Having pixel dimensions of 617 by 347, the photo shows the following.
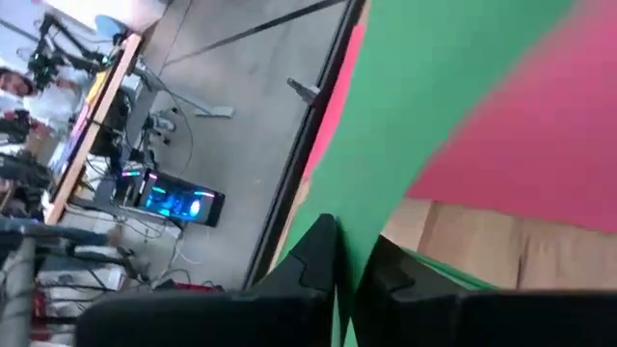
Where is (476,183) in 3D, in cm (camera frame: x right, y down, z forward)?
(15.0, 0.7, 28.0)

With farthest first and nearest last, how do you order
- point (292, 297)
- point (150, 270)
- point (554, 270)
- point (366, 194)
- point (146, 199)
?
point (150, 270)
point (146, 199)
point (554, 270)
point (366, 194)
point (292, 297)

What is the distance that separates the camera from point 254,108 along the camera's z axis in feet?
7.756

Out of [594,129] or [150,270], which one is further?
[150,270]

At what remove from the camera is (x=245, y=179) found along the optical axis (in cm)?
212.3

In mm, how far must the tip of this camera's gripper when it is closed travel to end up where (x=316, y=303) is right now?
75

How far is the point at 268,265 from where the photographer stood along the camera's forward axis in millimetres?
424

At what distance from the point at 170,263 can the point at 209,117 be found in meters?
1.316

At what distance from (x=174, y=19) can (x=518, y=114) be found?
4.996 meters

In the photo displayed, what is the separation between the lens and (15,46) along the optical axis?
8.314 ft

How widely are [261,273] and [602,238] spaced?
1.147ft

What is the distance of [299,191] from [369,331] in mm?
364

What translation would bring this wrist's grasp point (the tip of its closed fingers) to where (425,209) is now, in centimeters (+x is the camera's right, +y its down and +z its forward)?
(10.2, 1.4, 19.6)

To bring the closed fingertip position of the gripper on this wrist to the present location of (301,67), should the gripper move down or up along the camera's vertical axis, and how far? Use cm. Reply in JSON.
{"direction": "up", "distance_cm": 75.1}

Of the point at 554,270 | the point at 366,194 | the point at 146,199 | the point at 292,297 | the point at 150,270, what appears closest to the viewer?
the point at 292,297

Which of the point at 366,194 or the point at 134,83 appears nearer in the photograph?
the point at 366,194

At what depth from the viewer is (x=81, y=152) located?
188.0 centimetres

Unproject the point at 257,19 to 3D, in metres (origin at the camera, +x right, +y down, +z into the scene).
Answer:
(-0.473, -1.392, 2.761)

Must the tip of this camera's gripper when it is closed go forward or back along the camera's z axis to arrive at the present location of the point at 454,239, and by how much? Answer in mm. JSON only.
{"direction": "forward", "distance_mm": 169}

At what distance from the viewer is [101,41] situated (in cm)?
260.8

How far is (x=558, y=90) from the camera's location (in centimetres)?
26.0

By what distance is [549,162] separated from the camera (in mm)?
248

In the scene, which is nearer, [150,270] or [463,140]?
[463,140]

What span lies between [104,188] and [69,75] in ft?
3.492

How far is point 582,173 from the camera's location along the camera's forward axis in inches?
9.10

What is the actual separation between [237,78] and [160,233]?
1513 mm

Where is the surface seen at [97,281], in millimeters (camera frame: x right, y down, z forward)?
(-1796, 891, 2601)
